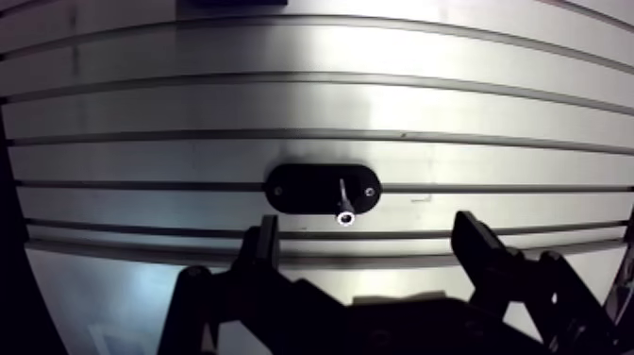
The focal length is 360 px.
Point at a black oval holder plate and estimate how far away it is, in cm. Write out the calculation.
Position in the image: (302, 187)
Endpoints: (264, 189), (380, 189)
Size in pixels = 380 − 264 = 116 px
Physical size ≈ 10.4 cm
Distance from the camera = focal length × physical size ÷ size in pixels = 360 × 10.4 ÷ 116 = 32.3 cm
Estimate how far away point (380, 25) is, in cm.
28.6
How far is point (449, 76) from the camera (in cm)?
29.6
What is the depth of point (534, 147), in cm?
31.7
